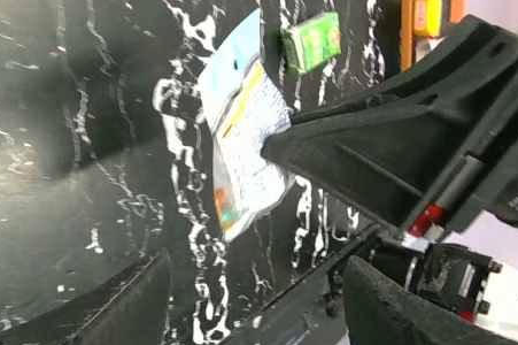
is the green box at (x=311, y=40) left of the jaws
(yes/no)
no
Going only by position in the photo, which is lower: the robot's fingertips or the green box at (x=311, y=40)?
the robot's fingertips
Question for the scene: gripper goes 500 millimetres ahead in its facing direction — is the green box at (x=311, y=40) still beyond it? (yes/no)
no
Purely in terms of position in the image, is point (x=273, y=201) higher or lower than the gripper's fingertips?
higher
